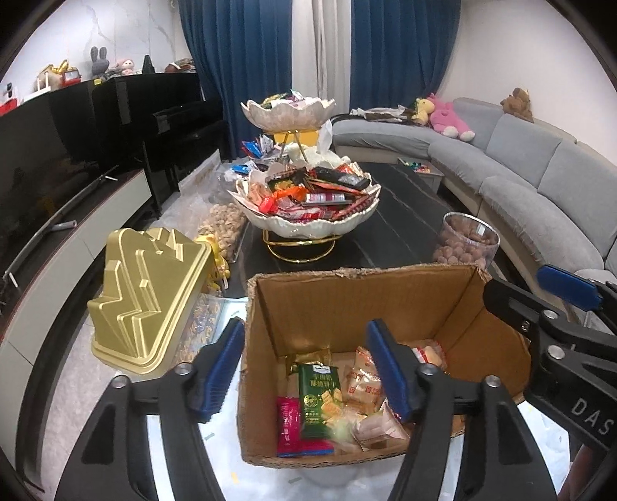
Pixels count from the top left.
[request] From the camera's point of view, which is nearer: the surface at (165,416) or the surface at (457,273)?
[reply] That's the surface at (165,416).
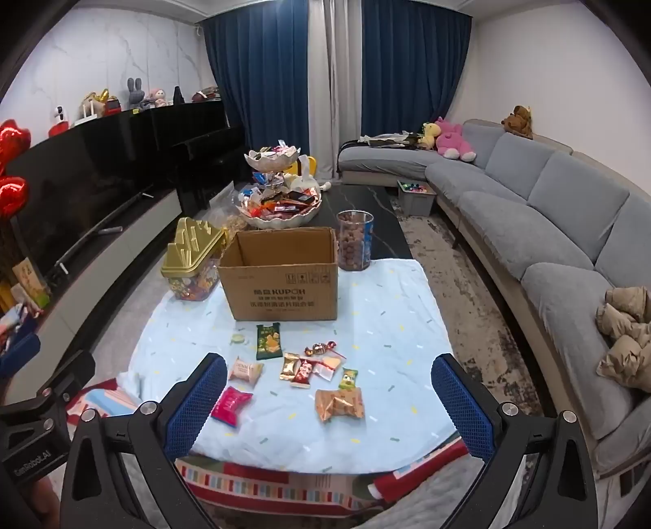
[request] From the camera's point of view, which is nearer: the surface at (429,126) or the surface at (125,324)?
[reply] That's the surface at (125,324).
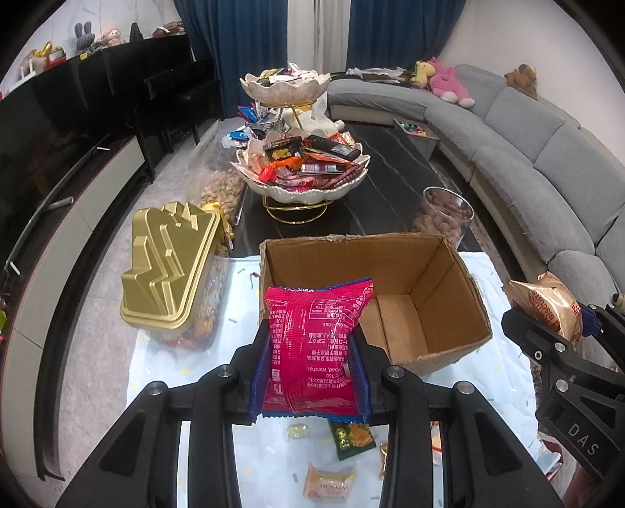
[request] From the camera's point of view, which is nearer: the surface at (361,302) or the surface at (206,314)?
[reply] That's the surface at (361,302).
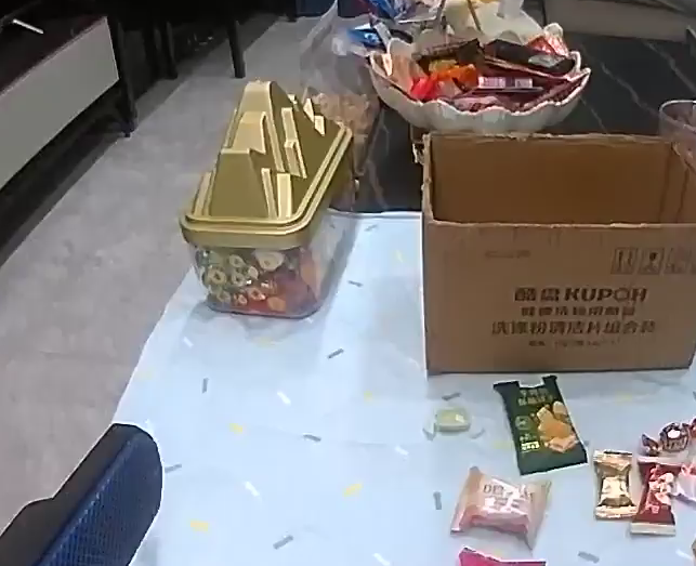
[request] From the camera's point of view, which is nearer: the surface at (130,107) or the surface at (449,121)?
[reply] That's the surface at (449,121).
